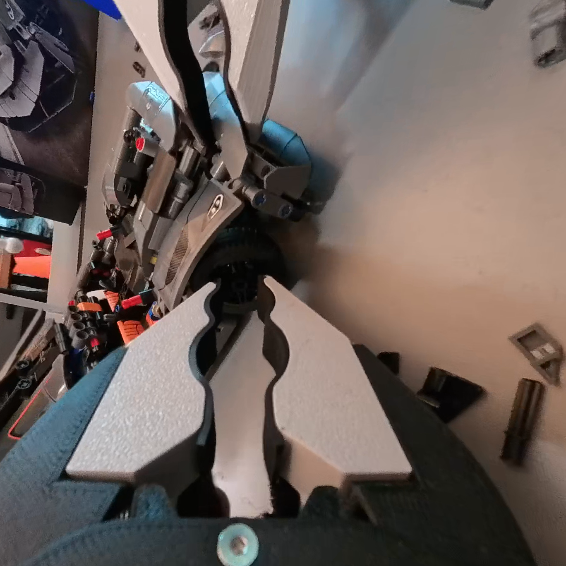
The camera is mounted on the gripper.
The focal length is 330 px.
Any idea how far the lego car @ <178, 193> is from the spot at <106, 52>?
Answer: 0.469 meters
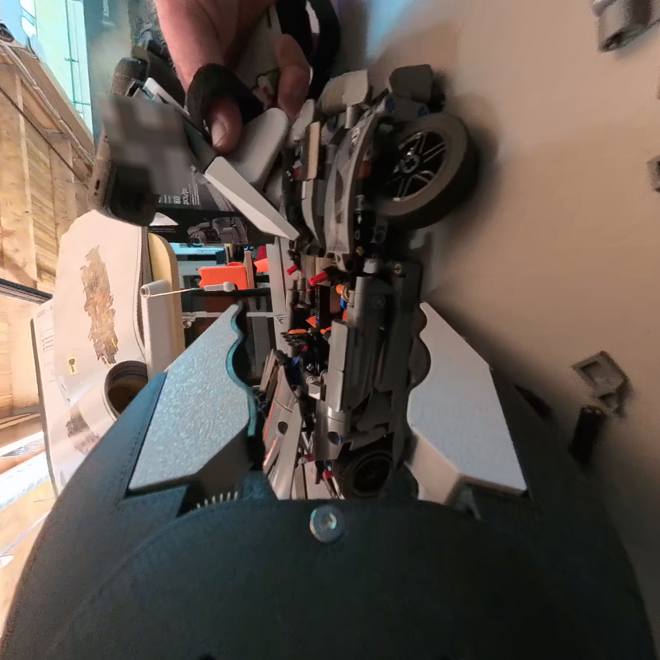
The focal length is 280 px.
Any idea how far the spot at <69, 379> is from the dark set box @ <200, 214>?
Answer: 0.296 meters
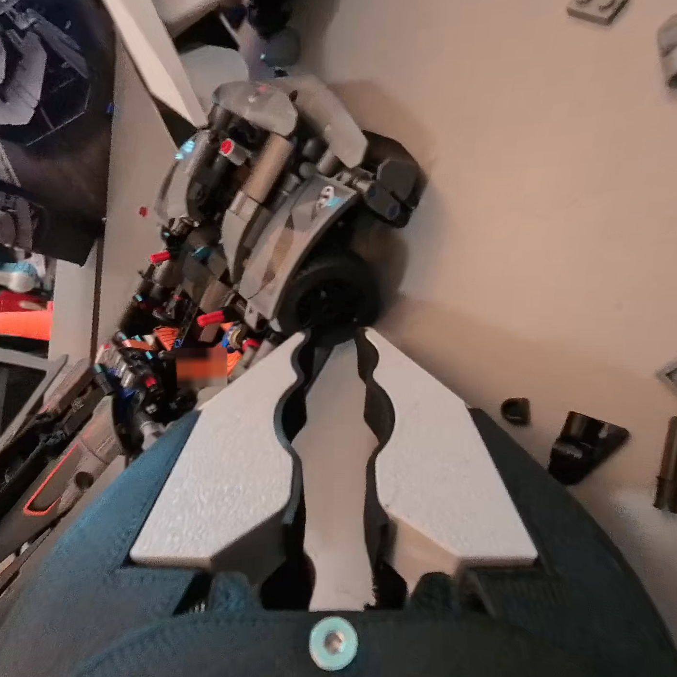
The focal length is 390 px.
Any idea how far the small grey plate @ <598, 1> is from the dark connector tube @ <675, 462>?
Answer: 0.140 meters
